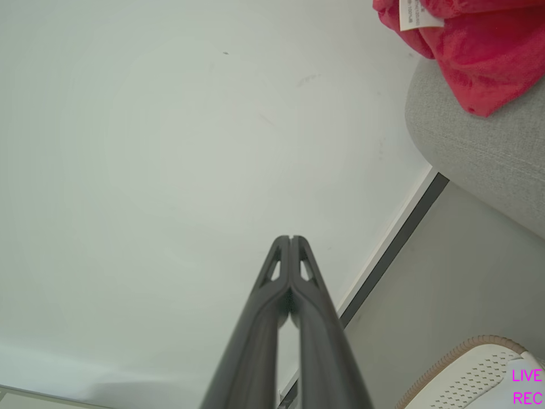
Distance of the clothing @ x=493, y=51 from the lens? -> ~180 millimetres
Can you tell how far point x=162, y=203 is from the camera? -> ~686 millimetres
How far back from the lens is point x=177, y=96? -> ~589 millimetres
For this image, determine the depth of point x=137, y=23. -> ~537 millimetres
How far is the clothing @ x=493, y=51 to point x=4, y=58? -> ~771 millimetres
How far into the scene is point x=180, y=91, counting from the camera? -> ~586 millimetres
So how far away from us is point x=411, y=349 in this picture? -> ~603 millimetres
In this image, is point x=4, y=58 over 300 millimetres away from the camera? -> yes
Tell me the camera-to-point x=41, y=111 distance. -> ~593 millimetres
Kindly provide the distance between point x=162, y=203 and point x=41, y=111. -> ~291 millimetres
